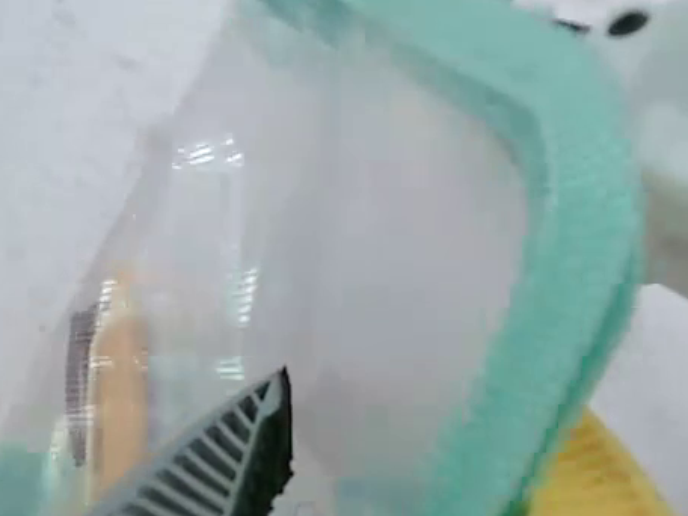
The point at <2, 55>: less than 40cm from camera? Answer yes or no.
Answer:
Yes.
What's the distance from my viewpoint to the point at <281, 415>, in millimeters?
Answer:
About 105mm from the camera.
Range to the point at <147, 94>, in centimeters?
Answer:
Roughly 26.8cm from the viewpoint.
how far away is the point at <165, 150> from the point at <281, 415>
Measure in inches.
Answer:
About 7.0in, straight-line.
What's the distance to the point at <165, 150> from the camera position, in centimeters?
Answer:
Its depth is about 26.0cm.
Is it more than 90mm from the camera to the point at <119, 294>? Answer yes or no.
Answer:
Yes.
